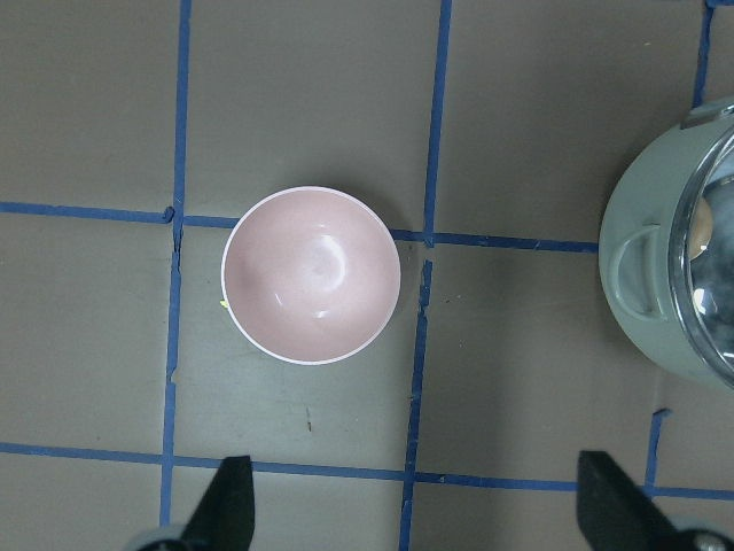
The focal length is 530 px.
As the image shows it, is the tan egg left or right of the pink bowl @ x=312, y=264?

right

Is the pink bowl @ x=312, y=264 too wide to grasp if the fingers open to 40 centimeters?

no

